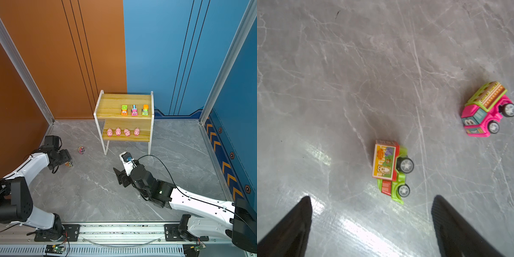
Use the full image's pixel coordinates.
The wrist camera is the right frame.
Measured from the fingertips, the pink car seen at (484, 110) is 5in away.
Measured against the claw, the green car seen at (391, 170) lies right.
